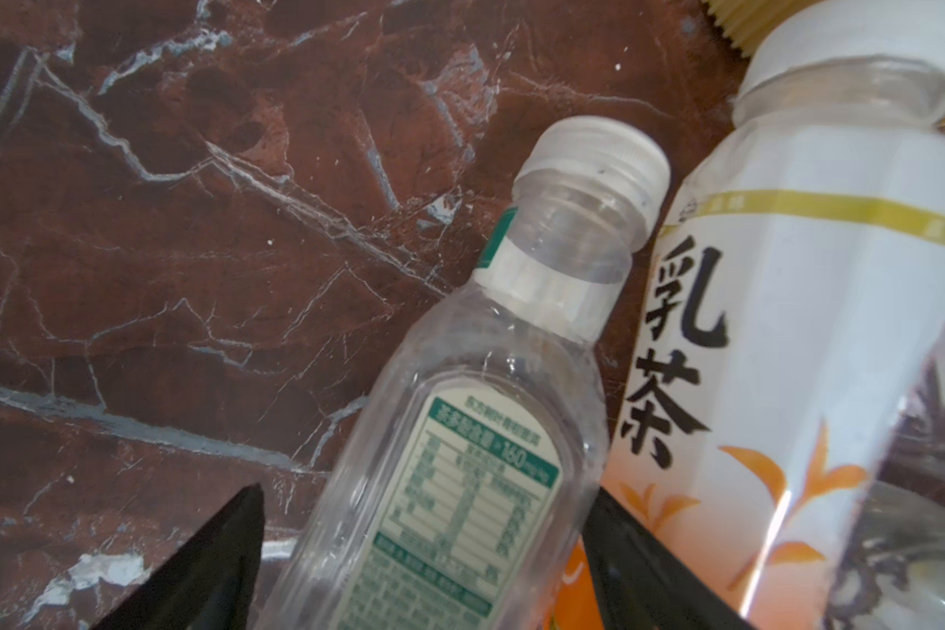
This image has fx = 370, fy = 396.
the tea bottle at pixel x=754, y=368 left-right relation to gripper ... Right.
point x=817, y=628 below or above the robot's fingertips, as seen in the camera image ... Below.
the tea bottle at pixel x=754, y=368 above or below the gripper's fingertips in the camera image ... Above.
